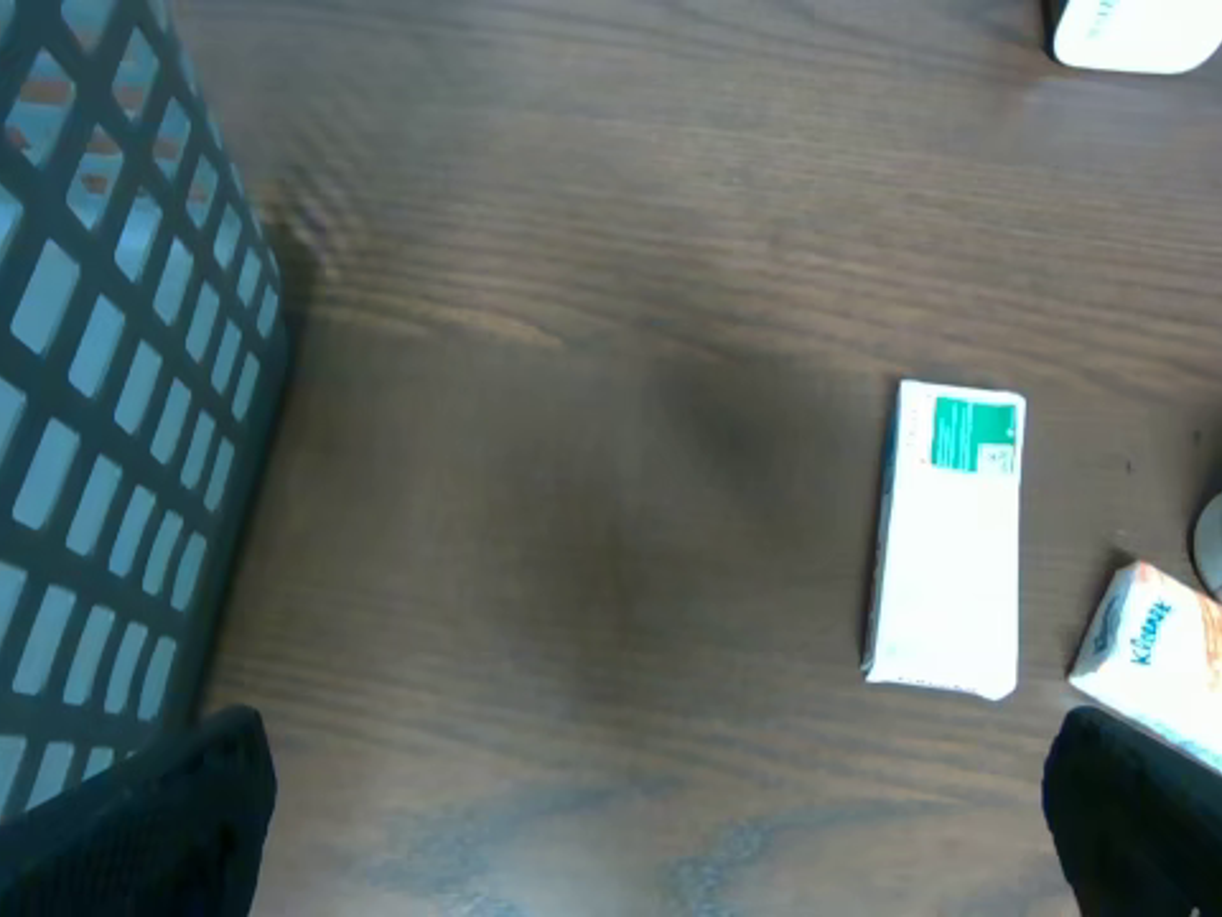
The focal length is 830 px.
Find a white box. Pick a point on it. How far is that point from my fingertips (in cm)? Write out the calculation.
Where the fingertips would meet: at (649, 752), depth ≈ 9.5 cm
White box: at (943, 627), depth ≈ 30.4 cm
Ahead = object depth - fingertip depth = 30.4 - 9.5 = 20.9 cm
Right of the fingertips ≈ 10.6 cm
Down from the fingertips ≈ 2.8 cm
Distance = √(ahead² + right² + down²) = √(20.9² + 10.6² + 2.8²) = 23.6 cm
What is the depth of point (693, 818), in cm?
30.1
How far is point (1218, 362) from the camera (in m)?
0.378
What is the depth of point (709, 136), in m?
0.427
